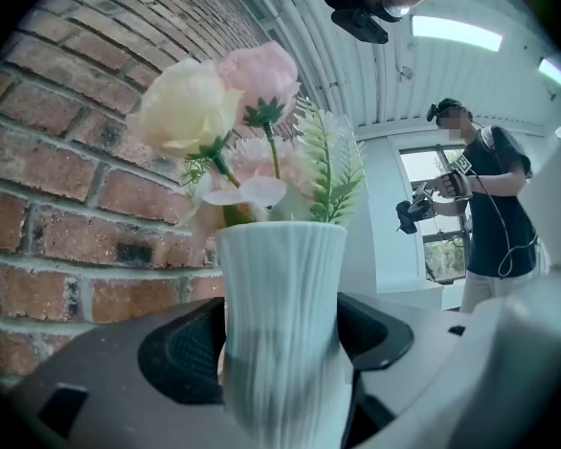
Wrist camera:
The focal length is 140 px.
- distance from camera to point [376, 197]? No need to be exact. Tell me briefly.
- It's about 6 ft away.
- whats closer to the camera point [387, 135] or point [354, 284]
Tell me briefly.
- Pretty sure it's point [354, 284].
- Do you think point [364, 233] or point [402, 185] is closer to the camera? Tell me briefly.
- It looks like point [364, 233] is nearer.
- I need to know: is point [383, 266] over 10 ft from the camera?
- no
